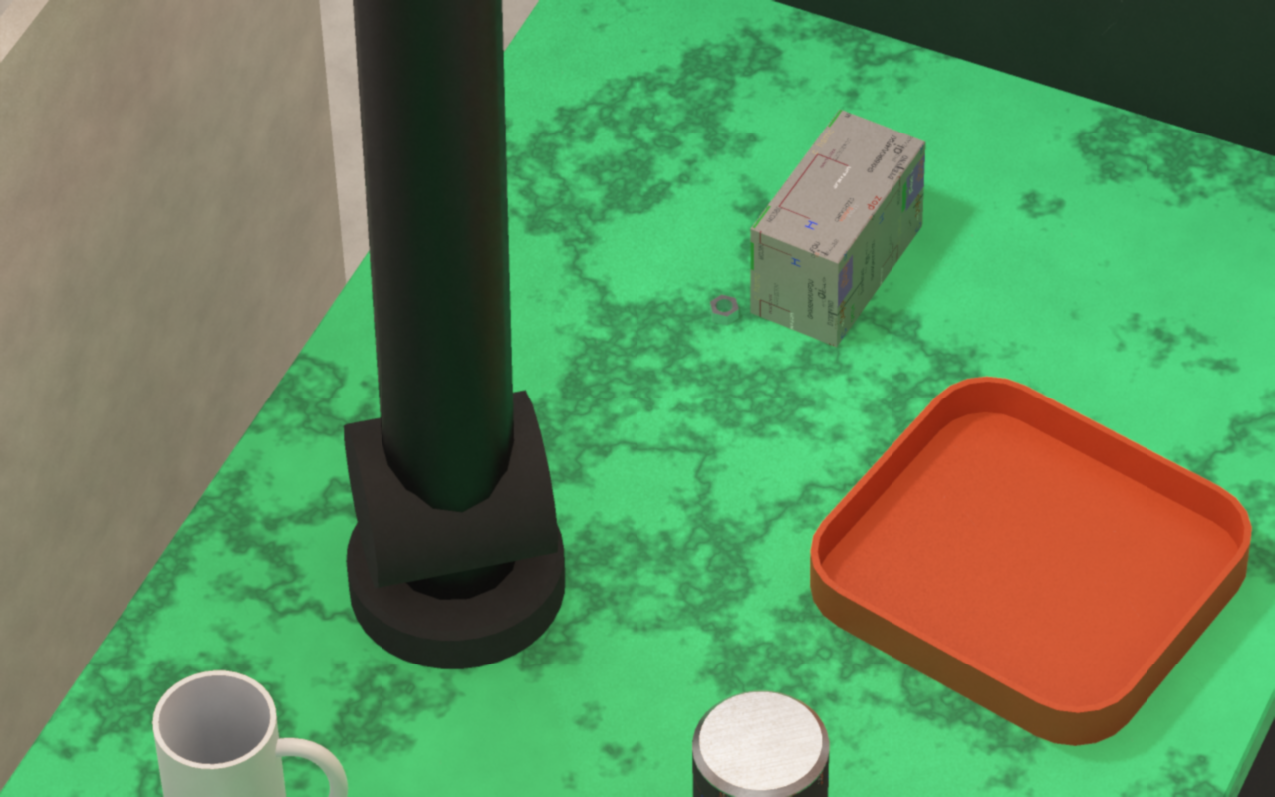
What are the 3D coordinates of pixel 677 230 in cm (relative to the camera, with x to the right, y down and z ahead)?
(2.5, -10.5, 297.1)

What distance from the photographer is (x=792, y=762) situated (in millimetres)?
2561

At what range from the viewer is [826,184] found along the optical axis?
2889mm

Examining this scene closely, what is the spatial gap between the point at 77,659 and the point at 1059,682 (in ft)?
2.804

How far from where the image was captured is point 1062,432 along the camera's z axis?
2841 mm

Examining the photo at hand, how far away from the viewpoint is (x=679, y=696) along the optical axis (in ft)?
8.958

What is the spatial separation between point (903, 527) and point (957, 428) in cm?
8.4

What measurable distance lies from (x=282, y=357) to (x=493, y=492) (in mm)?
835

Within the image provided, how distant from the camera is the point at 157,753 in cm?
259.7

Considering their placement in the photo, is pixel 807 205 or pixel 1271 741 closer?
pixel 807 205

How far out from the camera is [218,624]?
9.093 feet

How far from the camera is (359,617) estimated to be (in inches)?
108.61

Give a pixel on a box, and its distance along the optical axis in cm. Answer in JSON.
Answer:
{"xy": [837, 227], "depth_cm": 286.5}

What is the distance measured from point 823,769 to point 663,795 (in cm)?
14.9

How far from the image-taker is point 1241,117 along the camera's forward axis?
2992 mm

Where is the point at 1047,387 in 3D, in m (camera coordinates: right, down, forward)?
(0.248, -0.007, 2.880)

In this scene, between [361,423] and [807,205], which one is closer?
[361,423]

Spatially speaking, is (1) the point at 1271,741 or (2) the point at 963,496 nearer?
(2) the point at 963,496
